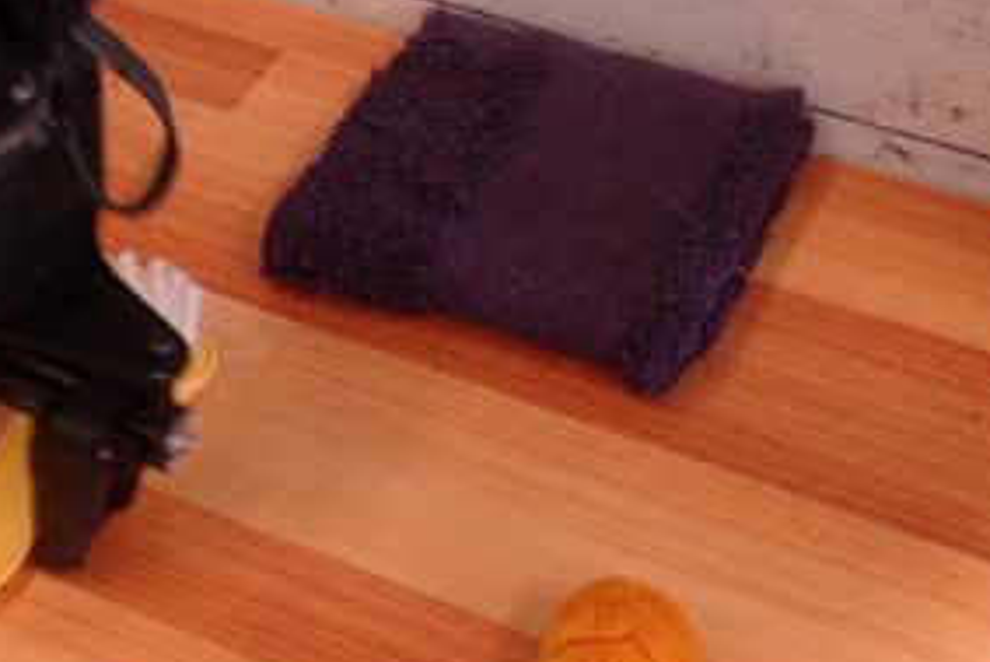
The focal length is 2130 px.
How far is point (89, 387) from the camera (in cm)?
41.3
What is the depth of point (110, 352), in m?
0.404
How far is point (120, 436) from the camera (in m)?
0.419
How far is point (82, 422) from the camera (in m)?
0.411
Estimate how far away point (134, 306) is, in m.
0.413
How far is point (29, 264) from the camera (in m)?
0.414
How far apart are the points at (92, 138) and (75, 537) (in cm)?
8.1
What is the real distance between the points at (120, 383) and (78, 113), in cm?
5.3
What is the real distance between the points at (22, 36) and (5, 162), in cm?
3.2
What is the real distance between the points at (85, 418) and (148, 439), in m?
0.013
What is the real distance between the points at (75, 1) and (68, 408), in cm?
8.1
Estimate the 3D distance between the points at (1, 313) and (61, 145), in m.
0.034
